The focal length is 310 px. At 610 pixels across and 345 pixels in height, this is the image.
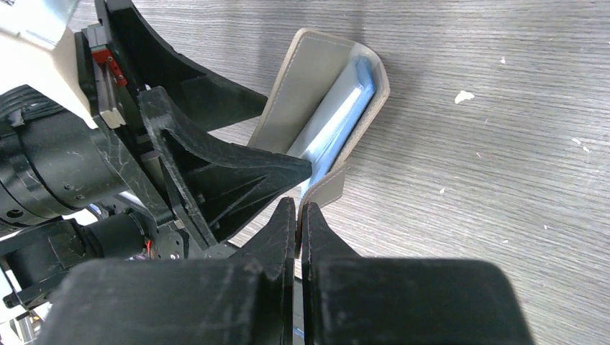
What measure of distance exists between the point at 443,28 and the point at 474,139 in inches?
2.77

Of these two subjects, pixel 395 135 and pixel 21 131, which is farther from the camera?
pixel 395 135

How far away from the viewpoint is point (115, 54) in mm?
144

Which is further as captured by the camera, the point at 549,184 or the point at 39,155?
the point at 549,184

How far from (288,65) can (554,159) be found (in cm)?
15.9

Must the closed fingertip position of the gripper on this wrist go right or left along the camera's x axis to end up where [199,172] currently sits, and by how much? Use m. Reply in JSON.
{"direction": "left", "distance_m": 0.049}

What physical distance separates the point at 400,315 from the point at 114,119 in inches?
5.32

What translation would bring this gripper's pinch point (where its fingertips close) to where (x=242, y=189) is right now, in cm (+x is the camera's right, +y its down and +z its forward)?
(-3.4, -0.8, 3.2)

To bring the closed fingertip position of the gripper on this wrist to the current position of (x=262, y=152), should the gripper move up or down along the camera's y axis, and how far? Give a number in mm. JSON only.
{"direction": "up", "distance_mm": 29}

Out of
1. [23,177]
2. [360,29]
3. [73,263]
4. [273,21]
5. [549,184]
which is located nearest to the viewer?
[23,177]

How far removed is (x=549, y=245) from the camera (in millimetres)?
187

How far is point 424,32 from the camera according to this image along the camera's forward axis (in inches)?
7.60

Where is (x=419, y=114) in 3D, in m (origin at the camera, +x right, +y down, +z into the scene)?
(0.075, -0.039, 0.207)

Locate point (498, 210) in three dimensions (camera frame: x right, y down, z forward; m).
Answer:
(0.122, 0.023, 0.197)

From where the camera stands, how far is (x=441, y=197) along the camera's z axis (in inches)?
8.40

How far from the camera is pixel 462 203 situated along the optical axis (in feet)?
0.680

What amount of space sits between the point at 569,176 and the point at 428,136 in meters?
0.079

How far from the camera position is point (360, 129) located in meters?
0.189

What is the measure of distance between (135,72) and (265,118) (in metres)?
0.075

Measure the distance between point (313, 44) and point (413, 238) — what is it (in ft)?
0.506

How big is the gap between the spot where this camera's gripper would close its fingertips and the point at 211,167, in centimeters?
4.9

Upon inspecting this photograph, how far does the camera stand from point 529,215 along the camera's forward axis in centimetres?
18.8

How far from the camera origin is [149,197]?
16.3 cm

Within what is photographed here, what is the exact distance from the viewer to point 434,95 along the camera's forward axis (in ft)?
0.654

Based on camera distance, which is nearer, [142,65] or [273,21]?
[142,65]

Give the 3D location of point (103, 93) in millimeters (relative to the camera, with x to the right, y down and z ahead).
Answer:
(-86, -34, 130)

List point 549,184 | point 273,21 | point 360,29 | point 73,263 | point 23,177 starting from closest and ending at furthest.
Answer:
point 23,177, point 549,184, point 360,29, point 273,21, point 73,263
